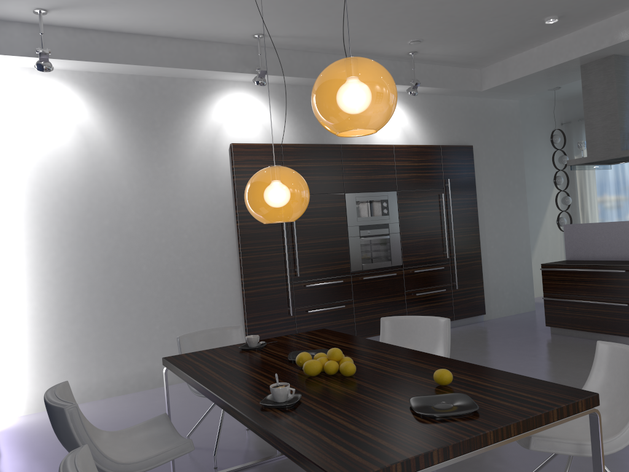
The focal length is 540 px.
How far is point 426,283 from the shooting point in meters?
7.21

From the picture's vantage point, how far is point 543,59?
6594 millimetres

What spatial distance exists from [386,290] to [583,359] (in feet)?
7.78

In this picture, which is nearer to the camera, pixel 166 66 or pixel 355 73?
pixel 355 73

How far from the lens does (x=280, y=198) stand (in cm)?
282

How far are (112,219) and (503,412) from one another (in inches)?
176

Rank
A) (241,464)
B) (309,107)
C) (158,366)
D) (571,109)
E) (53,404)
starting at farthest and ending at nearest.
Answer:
(571,109)
(309,107)
(158,366)
(241,464)
(53,404)

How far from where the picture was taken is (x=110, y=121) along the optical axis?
5418 mm

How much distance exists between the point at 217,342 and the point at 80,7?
3.03m

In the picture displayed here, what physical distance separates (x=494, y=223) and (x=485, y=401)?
6.28 m

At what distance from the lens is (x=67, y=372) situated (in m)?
5.16

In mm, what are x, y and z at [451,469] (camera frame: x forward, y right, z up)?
(3216, 807, -1376)

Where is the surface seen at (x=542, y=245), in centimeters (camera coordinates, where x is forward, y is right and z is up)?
(969, 405, -17)

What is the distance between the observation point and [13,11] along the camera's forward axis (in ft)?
15.0

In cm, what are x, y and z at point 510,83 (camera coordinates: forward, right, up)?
(716, 257, 201)

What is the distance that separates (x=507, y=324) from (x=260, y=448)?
4.69m

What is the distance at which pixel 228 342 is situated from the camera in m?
4.08

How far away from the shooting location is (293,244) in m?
6.29

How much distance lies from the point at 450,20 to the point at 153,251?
3.84 metres

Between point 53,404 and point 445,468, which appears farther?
point 445,468

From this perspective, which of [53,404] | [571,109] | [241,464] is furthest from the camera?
[571,109]

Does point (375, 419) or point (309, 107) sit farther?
point (309, 107)

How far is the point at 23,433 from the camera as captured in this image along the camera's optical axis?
14.7ft
